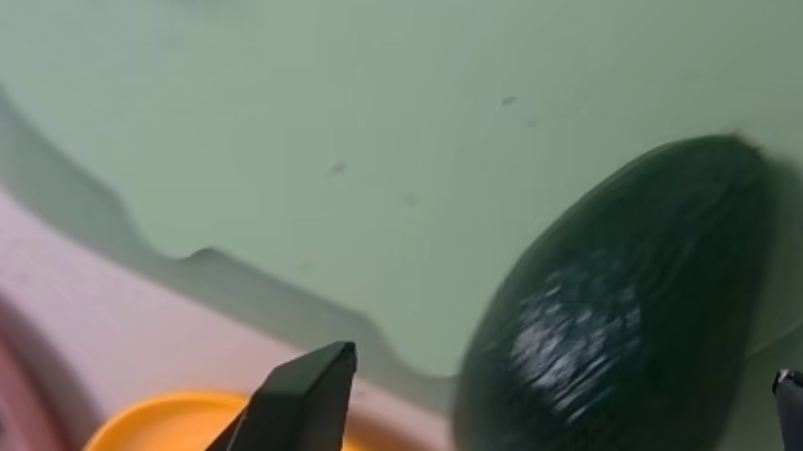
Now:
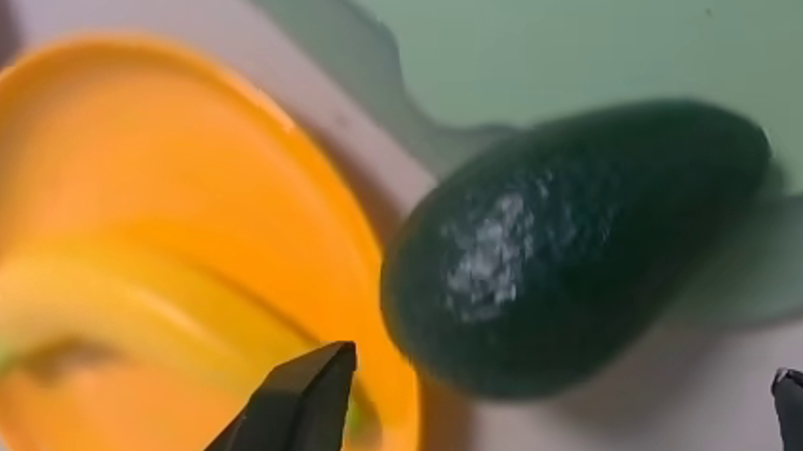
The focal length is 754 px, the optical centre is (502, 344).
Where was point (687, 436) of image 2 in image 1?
out of view
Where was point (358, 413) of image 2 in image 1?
out of view
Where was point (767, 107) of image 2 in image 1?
hidden
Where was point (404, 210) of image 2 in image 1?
out of view
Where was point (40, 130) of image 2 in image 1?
out of view
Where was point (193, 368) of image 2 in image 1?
out of view
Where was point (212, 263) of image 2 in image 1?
out of view
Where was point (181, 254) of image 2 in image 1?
out of view
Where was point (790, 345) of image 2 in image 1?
out of view
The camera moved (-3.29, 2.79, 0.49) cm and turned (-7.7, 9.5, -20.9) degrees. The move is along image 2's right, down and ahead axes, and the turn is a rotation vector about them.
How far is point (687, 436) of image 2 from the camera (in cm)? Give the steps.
Same point in image 1: out of view, so can't triangulate
Depth by eye: about 20.9 cm
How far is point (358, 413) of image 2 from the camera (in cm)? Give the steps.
Same point in image 1: out of view, so can't triangulate
Depth by eye: about 24.2 cm
